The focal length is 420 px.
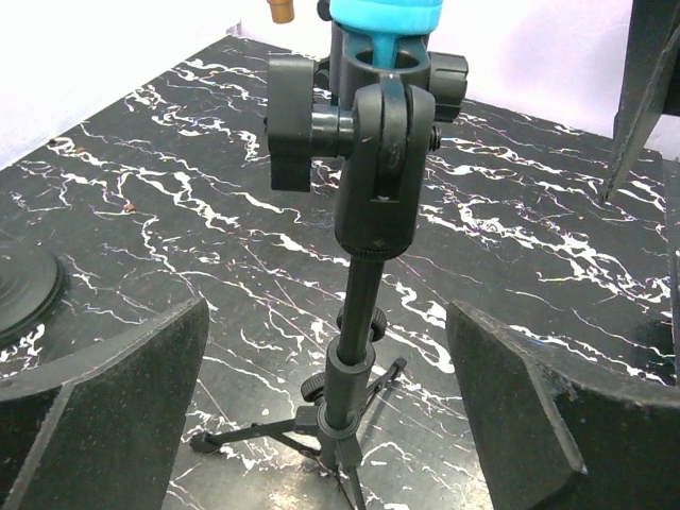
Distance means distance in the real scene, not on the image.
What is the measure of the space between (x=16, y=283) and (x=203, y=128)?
0.948ft

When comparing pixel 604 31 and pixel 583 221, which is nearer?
pixel 583 221

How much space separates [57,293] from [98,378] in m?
0.343

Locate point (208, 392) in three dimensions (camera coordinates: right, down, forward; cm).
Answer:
(-9.4, 10.2, 31.6)

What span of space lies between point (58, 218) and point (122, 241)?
0.265ft

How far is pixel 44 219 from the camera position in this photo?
0.424 m

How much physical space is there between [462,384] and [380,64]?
0.098 metres

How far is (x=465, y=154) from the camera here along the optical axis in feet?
1.743

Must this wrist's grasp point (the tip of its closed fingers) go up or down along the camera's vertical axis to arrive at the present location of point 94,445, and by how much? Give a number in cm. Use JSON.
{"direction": "down", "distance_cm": 1.7}

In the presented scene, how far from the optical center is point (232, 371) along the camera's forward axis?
0.329 metres

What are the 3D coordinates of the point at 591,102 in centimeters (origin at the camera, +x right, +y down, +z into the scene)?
(36.1, -21.7, 57.3)

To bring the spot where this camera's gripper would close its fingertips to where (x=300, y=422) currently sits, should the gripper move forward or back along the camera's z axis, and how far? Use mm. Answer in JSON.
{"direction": "forward", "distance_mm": 68}

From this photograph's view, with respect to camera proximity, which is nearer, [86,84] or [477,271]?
[477,271]

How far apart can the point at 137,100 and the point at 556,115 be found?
0.597 meters

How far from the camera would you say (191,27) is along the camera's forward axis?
0.663 metres

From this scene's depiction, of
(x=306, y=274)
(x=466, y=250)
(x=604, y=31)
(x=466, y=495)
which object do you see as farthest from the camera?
(x=604, y=31)

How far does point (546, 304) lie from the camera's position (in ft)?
1.268

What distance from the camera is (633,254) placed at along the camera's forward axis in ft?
1.424

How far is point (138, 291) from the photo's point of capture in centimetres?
37.3

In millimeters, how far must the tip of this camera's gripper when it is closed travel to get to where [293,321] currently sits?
217

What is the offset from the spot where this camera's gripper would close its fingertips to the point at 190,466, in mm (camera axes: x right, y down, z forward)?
(-95, 125, 133)

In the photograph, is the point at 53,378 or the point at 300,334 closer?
the point at 53,378

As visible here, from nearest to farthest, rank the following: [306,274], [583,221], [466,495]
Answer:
[466,495] < [306,274] < [583,221]

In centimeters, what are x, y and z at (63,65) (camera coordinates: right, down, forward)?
(-32.6, -23.4, 49.7)

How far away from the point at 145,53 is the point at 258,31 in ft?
0.764

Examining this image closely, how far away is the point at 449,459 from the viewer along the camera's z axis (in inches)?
11.58

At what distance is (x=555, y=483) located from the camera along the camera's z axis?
0.256ft
